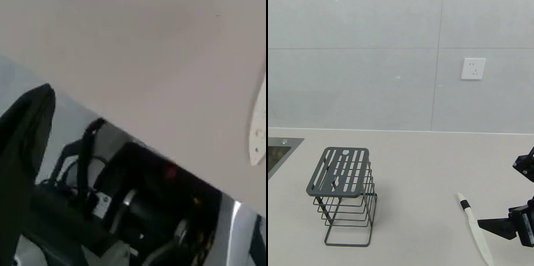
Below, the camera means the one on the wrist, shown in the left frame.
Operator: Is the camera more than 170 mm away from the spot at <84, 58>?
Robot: yes
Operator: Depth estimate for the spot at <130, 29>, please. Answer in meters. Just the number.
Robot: 0.300
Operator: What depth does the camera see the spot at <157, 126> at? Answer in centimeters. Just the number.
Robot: 30.0
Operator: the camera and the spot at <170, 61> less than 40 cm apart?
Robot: yes
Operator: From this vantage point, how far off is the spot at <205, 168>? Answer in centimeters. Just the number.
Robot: 28.9
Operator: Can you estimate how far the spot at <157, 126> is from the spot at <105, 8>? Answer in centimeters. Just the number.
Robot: 10.5
